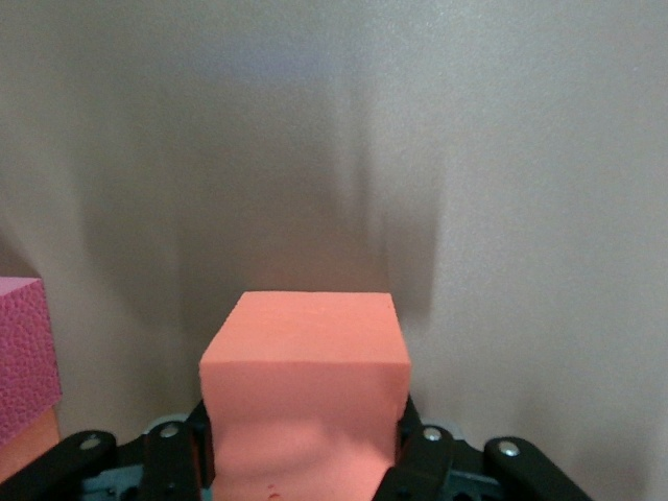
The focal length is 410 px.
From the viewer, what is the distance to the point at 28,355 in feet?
0.553

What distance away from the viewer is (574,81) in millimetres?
149

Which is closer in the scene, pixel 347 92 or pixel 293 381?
pixel 293 381

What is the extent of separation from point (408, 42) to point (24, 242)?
0.176 m

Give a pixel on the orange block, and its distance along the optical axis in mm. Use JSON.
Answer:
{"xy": [304, 418], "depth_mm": 119}

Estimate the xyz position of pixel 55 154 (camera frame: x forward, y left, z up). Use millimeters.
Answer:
(160, 112, 40)

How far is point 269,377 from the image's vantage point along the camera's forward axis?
11.6cm

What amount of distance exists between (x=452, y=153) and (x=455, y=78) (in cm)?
2.7

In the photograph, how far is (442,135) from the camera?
6.09 inches

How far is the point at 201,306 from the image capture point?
175mm

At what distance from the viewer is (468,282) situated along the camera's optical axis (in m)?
0.170

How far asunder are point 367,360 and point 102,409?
0.486 feet

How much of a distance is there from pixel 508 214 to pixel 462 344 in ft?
0.195

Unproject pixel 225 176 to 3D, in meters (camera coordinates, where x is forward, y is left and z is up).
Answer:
(0.161, 0.044, 0.031)

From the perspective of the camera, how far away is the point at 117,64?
15.1 centimetres

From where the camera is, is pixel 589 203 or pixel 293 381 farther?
pixel 589 203

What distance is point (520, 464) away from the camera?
0.099 meters

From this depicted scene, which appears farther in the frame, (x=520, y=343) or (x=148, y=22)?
(x=520, y=343)
